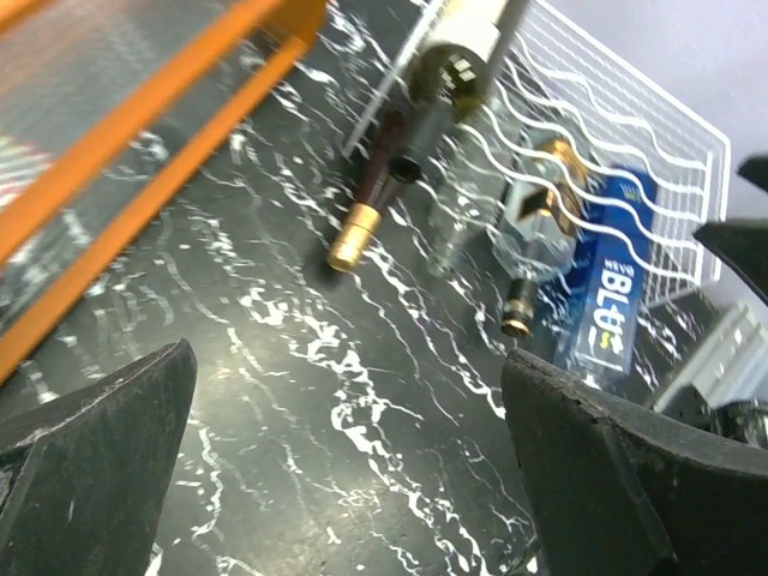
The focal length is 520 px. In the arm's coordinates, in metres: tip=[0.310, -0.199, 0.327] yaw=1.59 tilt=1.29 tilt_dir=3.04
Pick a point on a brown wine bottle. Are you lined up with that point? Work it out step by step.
Brown wine bottle: at (381, 189)
Spot straight below the gripper: (204, 450)
Error right in the picture ≈ 0.136 m
Error up in the picture ≈ 0.245 m
Picture right, in the arm's axes = (cos(yaw), sin(yaw)) = (cos(1.59), sin(1.59)) = (-0.019, 1.000)
Picture up, in the arm's axes = (-sin(yaw), cos(yaw)) = (-1.000, -0.019)
Move = error right · picture right + error up · picture up = 0.136 · (-0.019, 1.000) + 0.245 · (-1.000, -0.019) = (-0.248, 0.131) m
Target = tip + move = (0.310, -0.199) + (-0.248, 0.131) = (0.062, -0.068) m
Distance to move = √((-0.248)² + 0.131²) = 0.280 m
Lined up (within 0.02 m)? 0.280 ≥ 0.02, so no
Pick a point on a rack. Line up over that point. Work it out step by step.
Rack: at (27, 132)
Spot straight below the gripper: (204, 450)
Error right in the picture ≈ -0.137 m
Error up in the picture ≈ 0.160 m
Picture right, in the arm's axes = (cos(yaw), sin(yaw)) = (cos(1.59), sin(1.59)) = (-0.019, 1.000)
Picture up, in the arm's axes = (-sin(yaw), cos(yaw)) = (-1.000, -0.019)
Move = error right · picture right + error up · picture up = -0.137 · (-0.019, 1.000) + 0.160 · (-1.000, -0.019) = (-0.157, -0.140) m
Target = tip + move = (0.310, -0.199) + (-0.157, -0.140) = (0.153, -0.339) m
Distance to move = √((-0.157)² + (-0.140)²) = 0.210 m
Lined up before the move (within 0.02 m)? 0.210 ≥ 0.02, so no
